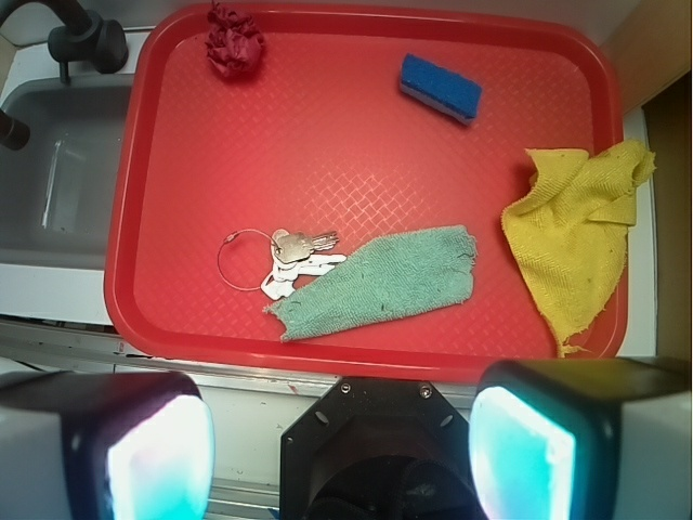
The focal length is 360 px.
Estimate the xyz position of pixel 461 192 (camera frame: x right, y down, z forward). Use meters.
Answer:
(0.109, -0.060, 0.292)

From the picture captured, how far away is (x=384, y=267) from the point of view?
276mm

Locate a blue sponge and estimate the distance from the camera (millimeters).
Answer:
(442, 89), 284 millimeters

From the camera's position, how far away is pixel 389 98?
0.30 meters

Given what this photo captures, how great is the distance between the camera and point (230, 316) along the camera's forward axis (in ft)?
0.93

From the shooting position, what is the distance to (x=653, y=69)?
0.25m

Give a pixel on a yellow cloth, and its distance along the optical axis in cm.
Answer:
(579, 237), 26.4 cm

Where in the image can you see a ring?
(284, 260)

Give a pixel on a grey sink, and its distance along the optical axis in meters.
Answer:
(60, 185), 0.308 meters

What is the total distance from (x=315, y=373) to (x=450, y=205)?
0.17m

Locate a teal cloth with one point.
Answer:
(384,282)

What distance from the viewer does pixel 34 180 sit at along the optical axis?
30.8 cm

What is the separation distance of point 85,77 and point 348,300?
32.4cm

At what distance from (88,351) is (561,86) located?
469mm

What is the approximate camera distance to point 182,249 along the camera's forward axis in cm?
28.9

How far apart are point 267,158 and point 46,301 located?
0.23 metres

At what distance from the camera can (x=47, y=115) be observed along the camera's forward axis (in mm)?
314

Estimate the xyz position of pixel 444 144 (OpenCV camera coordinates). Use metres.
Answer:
(0.097, -0.101, 0.296)

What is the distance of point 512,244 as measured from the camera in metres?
0.27
